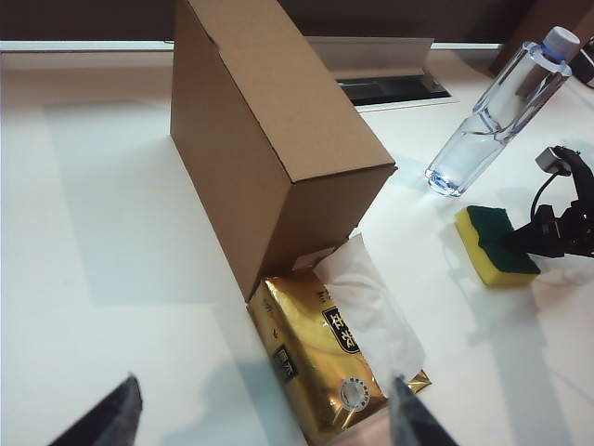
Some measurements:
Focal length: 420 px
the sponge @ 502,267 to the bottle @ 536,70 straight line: 22 cm
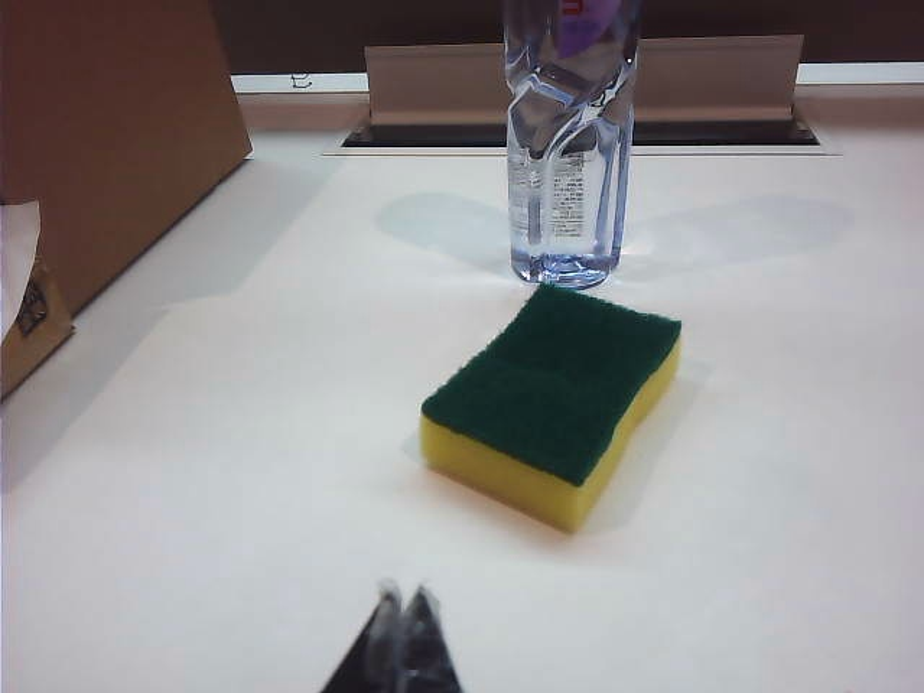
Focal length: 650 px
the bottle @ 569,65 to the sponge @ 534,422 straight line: 16 cm
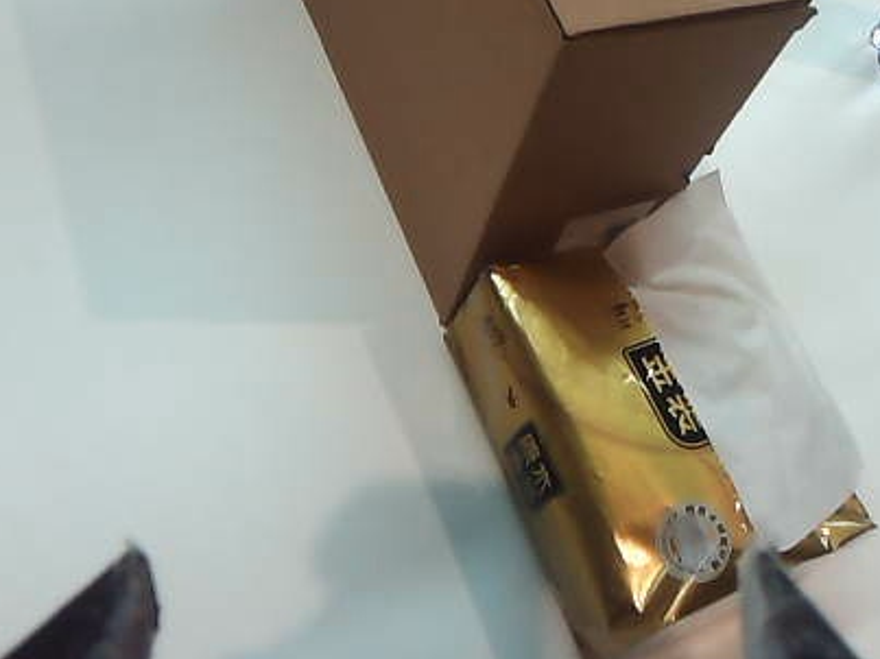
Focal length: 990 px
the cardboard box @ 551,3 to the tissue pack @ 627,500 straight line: 16 cm
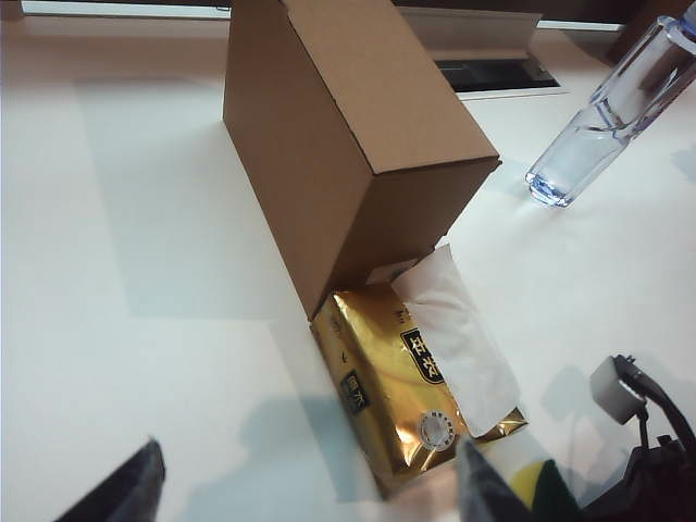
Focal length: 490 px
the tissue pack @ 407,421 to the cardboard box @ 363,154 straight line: 17 cm
